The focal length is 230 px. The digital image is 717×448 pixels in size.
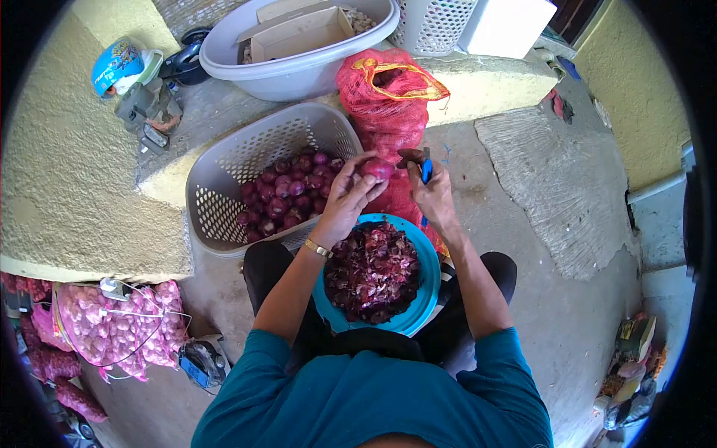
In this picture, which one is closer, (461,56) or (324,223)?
(324,223)

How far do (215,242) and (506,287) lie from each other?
2.187 ft

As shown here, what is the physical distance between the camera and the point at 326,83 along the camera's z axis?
0.512 meters

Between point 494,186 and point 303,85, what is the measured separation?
88.7cm

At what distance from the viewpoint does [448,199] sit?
0.324m

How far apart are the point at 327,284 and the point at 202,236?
0.413m

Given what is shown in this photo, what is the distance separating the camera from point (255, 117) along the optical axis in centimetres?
58.9

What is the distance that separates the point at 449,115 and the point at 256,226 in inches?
36.41

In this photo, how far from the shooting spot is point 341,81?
0.411 m

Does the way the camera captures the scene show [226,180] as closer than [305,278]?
No

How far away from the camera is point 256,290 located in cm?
39.1

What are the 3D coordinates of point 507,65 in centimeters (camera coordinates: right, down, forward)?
(66.9, -67.3, 62.5)

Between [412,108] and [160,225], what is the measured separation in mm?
979

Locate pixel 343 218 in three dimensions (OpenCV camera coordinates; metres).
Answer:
(-0.010, -0.009, 0.349)

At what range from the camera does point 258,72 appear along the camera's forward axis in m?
0.391

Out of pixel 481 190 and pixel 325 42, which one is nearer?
pixel 325 42

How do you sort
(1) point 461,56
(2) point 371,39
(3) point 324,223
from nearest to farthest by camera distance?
(3) point 324,223
(2) point 371,39
(1) point 461,56

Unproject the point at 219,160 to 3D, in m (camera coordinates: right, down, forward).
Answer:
(-0.371, -0.184, 0.564)

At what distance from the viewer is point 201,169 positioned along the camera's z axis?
515mm

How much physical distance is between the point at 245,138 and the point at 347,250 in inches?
17.53

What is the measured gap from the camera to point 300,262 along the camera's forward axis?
1.165 ft

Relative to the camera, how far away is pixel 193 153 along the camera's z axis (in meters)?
0.588

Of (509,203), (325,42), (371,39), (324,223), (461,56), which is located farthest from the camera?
(509,203)
